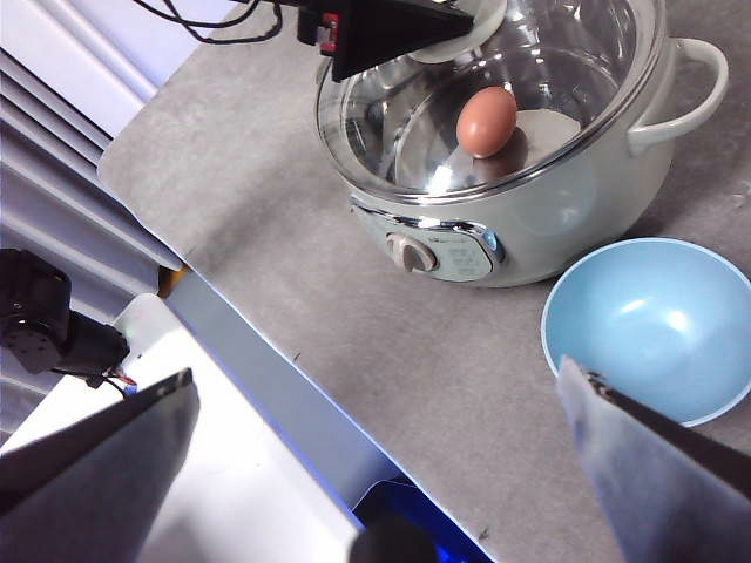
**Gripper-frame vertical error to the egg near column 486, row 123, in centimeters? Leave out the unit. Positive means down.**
-3.8

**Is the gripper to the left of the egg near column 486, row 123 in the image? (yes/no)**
Yes.

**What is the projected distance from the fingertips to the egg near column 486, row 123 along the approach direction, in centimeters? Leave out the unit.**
29.7

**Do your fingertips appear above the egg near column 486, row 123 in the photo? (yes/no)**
No.

